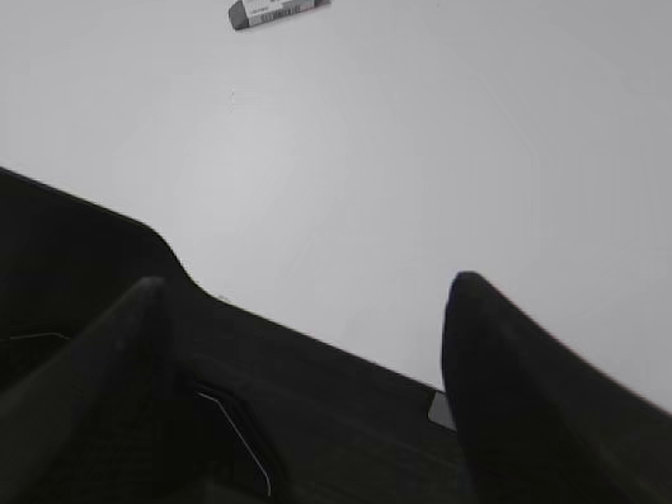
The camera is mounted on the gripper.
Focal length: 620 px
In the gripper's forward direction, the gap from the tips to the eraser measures 30.7 centimeters.
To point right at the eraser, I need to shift 0.9 centimeters left and 2.1 centimeters up.
